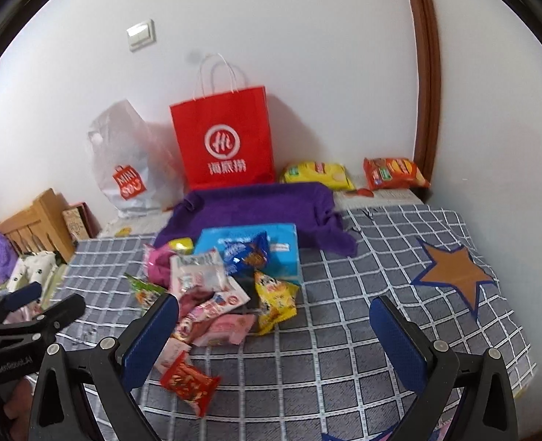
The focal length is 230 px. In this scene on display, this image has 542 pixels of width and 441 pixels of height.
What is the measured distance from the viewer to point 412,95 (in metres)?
0.497

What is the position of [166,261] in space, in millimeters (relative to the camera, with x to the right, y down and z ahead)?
(-155, 60, 305)

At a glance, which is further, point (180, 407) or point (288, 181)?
point (288, 181)

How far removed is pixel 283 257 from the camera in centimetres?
29.2

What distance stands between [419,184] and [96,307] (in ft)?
2.692

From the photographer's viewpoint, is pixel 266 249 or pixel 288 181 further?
pixel 288 181

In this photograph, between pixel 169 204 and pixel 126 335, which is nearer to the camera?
pixel 126 335

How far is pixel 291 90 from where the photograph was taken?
1.719 ft

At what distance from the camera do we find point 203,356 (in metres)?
0.223

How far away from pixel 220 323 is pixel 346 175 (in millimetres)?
488

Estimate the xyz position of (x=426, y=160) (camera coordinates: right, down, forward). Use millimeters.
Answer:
(483, -194, 567)

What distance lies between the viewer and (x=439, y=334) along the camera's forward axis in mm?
199

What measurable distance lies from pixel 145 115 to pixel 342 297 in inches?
26.72

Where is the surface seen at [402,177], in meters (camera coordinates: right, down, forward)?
(0.363, -0.124, 0.542)

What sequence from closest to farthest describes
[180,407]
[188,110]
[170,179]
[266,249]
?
[180,407] < [266,249] < [188,110] < [170,179]

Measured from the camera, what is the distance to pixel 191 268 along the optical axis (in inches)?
10.66

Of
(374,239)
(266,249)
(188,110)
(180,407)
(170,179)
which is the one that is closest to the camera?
(180,407)

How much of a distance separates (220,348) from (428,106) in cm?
75.4

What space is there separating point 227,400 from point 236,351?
2.47 inches

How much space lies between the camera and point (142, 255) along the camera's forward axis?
1.324ft

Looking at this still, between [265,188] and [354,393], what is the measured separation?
465 mm

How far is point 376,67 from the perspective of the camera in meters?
0.466

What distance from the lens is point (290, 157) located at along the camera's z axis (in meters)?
0.630
